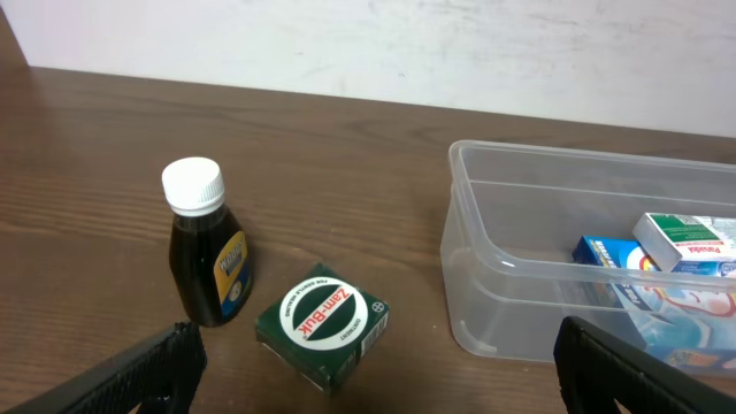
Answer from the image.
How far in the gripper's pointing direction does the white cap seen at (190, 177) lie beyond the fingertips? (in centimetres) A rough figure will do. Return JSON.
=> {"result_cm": 12}
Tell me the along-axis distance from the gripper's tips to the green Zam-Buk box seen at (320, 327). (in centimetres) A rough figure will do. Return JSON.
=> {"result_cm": 10}
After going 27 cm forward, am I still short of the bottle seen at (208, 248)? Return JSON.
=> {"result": false}
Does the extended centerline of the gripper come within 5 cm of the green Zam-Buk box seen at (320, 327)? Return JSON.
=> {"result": false}
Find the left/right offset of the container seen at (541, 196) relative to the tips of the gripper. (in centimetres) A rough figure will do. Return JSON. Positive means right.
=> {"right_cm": 14}
